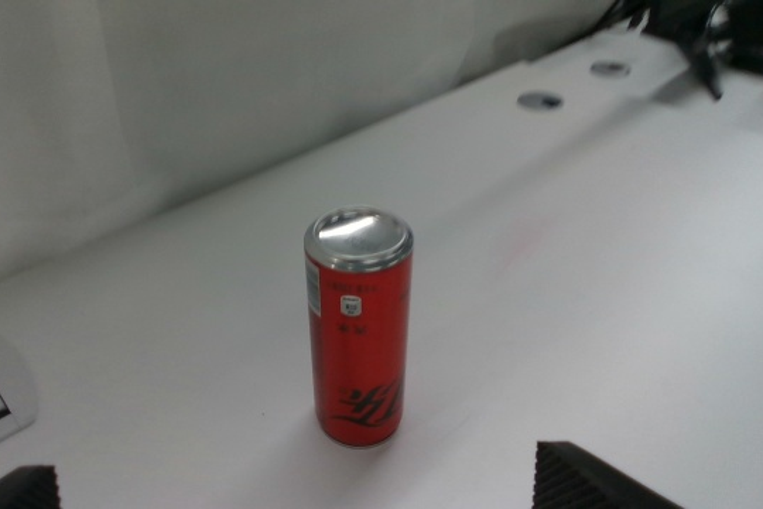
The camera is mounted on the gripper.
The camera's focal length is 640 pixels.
**Looking at this photo, what's the depth of the can at <358, 325>?**
about 12.2 inches

**Grasp planning: width of the can at <358, 325>?**
about 2.0 inches

